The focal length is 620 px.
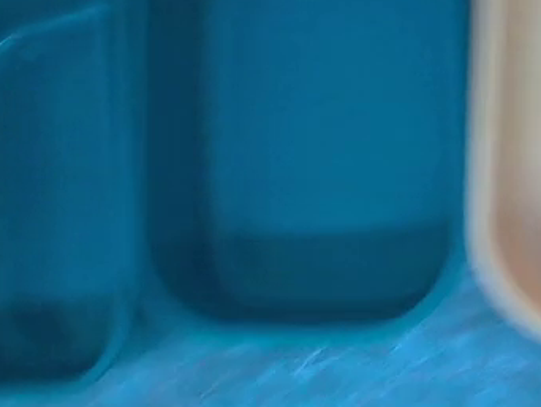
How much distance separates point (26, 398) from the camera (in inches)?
13.88

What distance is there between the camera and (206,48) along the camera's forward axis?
36.6 centimetres

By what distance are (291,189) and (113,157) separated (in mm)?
123

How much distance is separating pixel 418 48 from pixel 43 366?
295 millimetres

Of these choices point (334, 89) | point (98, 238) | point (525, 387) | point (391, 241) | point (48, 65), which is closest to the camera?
point (525, 387)

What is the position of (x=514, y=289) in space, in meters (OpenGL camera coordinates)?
(0.096, -0.033, -0.232)

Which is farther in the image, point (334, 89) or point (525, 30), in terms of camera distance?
point (334, 89)

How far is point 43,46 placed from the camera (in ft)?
1.401

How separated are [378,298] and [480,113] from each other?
0.117 metres

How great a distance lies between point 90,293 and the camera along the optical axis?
0.397 m

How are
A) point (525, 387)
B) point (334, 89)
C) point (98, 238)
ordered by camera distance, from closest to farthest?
1. point (525, 387)
2. point (334, 89)
3. point (98, 238)

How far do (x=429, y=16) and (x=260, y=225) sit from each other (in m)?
0.145

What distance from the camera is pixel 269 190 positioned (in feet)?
1.152

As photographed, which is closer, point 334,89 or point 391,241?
point 391,241

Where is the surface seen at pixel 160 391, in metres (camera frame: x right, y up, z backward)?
(-0.065, -0.112, -0.373)

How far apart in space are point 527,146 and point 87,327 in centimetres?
28.0

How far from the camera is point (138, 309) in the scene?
311mm

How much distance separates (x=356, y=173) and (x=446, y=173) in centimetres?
4.9

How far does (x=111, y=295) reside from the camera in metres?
0.391

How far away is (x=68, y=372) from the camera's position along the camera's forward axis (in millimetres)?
371

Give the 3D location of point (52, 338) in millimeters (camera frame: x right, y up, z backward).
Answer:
(-136, -86, -406)

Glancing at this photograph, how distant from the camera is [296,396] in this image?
33.5 centimetres

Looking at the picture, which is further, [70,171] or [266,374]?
[70,171]
